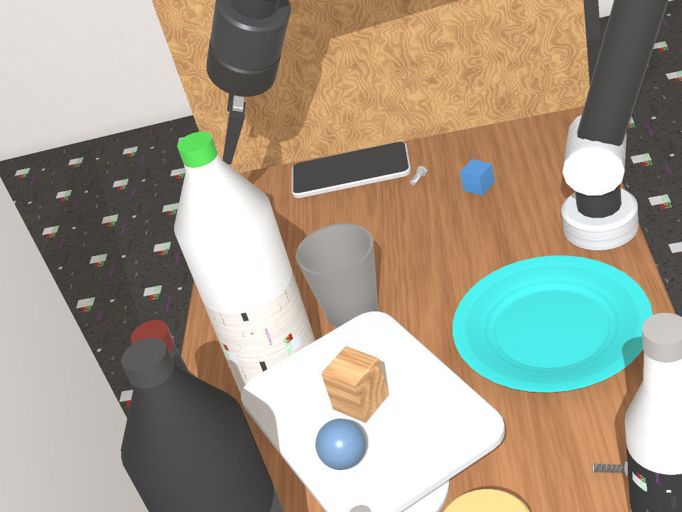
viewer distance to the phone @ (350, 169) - 130 cm.
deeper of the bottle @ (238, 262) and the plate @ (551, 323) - The plate.
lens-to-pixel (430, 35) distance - 131 cm.
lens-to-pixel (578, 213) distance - 108 cm.
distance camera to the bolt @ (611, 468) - 85 cm.
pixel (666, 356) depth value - 66 cm.
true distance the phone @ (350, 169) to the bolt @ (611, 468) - 58 cm.
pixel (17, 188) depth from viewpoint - 335 cm.
